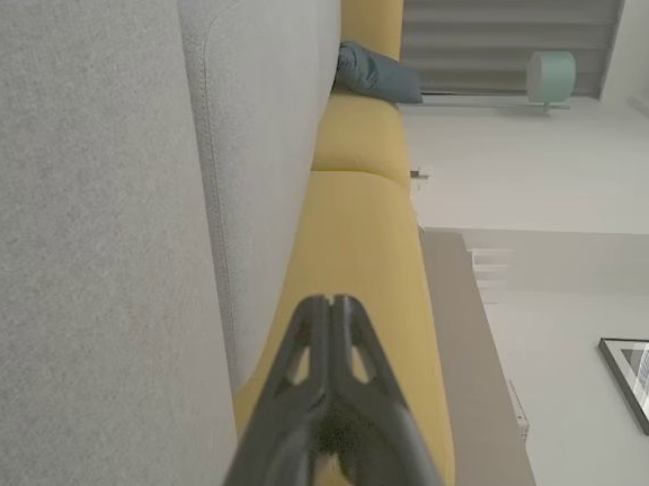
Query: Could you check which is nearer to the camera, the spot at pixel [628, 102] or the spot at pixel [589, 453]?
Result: The spot at pixel [589, 453]
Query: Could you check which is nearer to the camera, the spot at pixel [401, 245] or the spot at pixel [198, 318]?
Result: The spot at pixel [198, 318]
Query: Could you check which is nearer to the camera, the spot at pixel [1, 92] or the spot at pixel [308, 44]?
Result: The spot at pixel [1, 92]
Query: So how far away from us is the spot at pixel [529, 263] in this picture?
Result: About 2.15 metres
